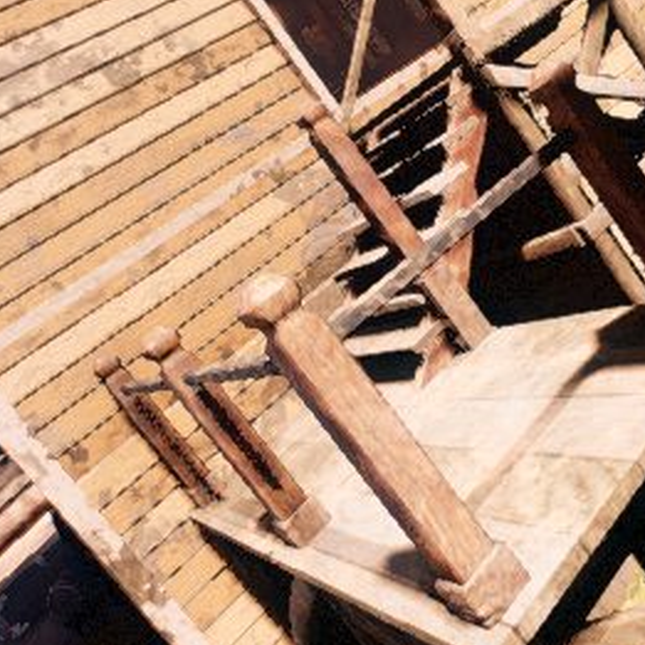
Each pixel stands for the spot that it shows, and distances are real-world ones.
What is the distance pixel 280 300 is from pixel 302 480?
2666mm

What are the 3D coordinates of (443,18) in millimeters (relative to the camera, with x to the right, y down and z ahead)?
(771, -1953, 4809)

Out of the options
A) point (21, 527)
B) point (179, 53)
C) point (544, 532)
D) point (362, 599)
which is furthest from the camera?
point (179, 53)

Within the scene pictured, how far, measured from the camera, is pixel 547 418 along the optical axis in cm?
319

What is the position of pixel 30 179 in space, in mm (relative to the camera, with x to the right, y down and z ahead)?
(-1902, -1024, 5824)

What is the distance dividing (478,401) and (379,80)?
11.3 metres

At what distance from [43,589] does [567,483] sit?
16669 mm

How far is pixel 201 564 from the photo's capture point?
6.01 meters

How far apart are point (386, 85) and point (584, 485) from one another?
494 cm

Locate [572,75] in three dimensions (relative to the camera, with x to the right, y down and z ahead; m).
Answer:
(0.91, -0.90, 2.68)

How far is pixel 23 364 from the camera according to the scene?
5739 mm

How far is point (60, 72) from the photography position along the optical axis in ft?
19.4

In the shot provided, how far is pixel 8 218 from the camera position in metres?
5.75

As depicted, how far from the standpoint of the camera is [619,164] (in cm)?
272

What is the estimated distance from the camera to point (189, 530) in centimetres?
600

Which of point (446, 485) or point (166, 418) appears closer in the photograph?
point (446, 485)

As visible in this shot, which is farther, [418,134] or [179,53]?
[418,134]

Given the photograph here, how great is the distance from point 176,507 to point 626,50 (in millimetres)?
6154

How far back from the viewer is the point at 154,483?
19.5ft

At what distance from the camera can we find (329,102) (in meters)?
6.46

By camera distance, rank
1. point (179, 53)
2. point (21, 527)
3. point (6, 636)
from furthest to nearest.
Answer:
point (6, 636), point (179, 53), point (21, 527)

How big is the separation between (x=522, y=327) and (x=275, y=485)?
5.00 ft
